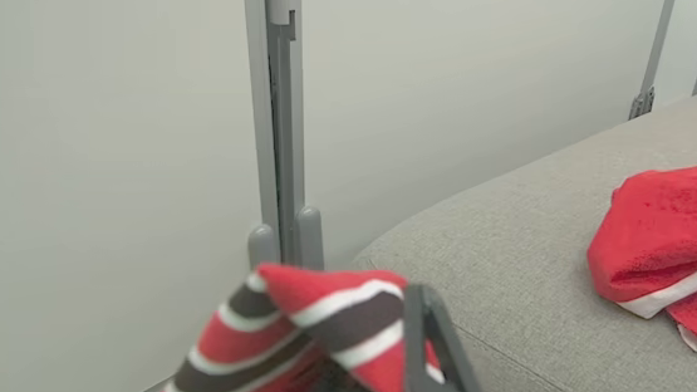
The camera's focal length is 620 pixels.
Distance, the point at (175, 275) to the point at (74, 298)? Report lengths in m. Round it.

0.12 m

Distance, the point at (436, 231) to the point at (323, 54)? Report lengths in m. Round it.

0.31 m

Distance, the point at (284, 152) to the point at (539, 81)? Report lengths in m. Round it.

0.60 m

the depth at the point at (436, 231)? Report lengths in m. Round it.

0.59 m

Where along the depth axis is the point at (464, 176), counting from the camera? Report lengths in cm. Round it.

111 cm

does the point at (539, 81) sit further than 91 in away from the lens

No

